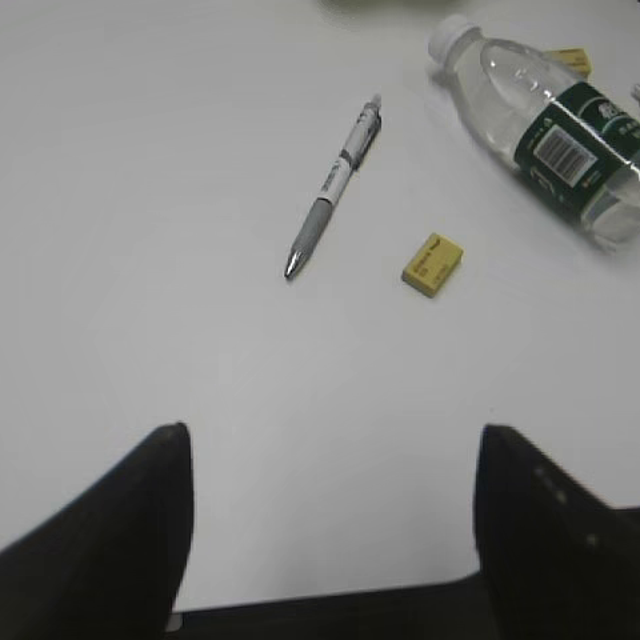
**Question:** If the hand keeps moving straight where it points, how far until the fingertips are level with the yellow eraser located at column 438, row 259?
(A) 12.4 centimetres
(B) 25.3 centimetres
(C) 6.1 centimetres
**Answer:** (B)

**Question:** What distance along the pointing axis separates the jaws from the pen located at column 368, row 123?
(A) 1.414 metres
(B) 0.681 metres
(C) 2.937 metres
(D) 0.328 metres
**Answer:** (D)

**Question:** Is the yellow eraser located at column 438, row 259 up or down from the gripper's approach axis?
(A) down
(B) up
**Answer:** (A)

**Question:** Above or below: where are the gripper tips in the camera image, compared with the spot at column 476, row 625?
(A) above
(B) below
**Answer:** (A)

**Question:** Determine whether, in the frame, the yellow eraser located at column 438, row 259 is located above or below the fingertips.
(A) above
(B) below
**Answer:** (A)

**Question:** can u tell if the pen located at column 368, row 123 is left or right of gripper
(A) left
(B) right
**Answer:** (B)

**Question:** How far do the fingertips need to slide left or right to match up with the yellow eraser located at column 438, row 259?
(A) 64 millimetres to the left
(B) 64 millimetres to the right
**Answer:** (B)

